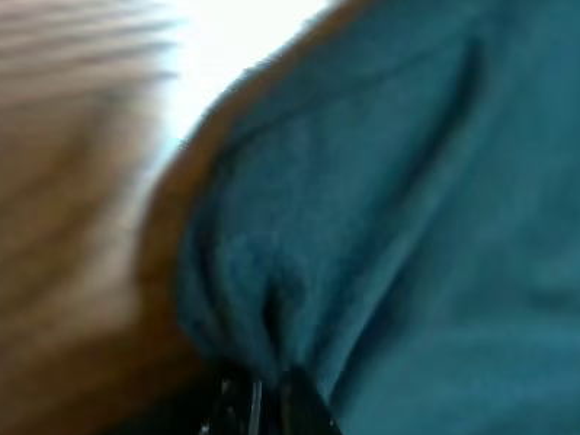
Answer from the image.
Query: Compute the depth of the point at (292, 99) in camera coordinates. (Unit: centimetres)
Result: 11.9
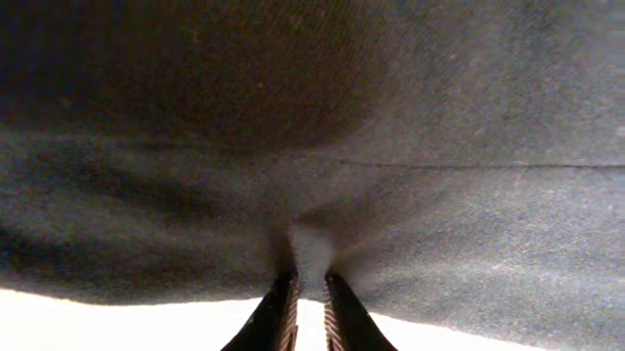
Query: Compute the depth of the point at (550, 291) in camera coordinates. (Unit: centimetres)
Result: 10.6
